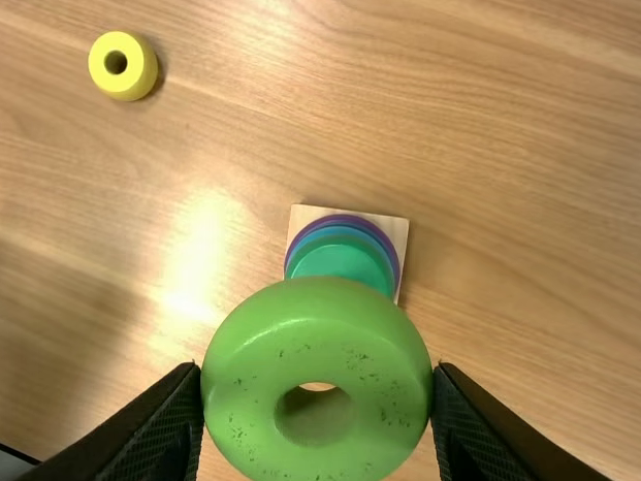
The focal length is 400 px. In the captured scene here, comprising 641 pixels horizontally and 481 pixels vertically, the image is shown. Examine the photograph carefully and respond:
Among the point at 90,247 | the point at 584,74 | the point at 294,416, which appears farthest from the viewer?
the point at 90,247

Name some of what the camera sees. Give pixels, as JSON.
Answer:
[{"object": "stacked dark green ring", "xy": [340, 260]}]

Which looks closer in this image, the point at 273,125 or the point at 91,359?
the point at 273,125

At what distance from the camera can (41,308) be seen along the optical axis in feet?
1.080

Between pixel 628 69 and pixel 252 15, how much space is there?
0.871ft

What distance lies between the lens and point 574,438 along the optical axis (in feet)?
0.985

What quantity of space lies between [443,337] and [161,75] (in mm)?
291

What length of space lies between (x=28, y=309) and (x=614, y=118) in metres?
0.474

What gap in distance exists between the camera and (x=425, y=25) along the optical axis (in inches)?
11.06

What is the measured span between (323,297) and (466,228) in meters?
0.226

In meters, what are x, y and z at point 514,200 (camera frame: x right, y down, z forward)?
(0.139, -0.029, 0.288)

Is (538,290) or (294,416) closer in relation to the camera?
(294,416)

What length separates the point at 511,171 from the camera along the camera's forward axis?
286mm

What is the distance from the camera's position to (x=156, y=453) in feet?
0.231

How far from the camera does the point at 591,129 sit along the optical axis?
278 millimetres

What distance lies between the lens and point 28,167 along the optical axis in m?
0.319

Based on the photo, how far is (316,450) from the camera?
9.8 cm

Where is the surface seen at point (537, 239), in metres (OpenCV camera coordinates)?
(0.157, 0.000, 0.289)
